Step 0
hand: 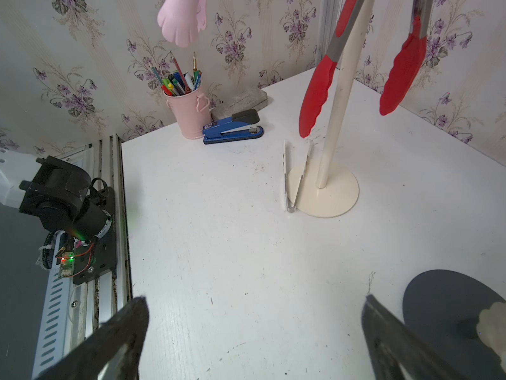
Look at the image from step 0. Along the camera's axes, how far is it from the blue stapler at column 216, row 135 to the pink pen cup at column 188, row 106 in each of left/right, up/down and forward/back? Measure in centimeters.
left by 5.9, up by 5.6 and back by 3.5
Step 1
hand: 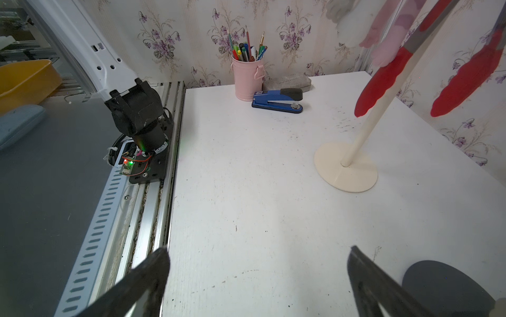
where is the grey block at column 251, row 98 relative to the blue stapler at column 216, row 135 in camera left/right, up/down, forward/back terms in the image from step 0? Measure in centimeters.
right by 9.1, up by 11.1 and forward by 6.0
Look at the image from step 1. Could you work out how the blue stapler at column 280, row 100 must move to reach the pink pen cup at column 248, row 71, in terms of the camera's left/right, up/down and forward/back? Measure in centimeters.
left by 9.5, up by 6.9 and back by 3.5
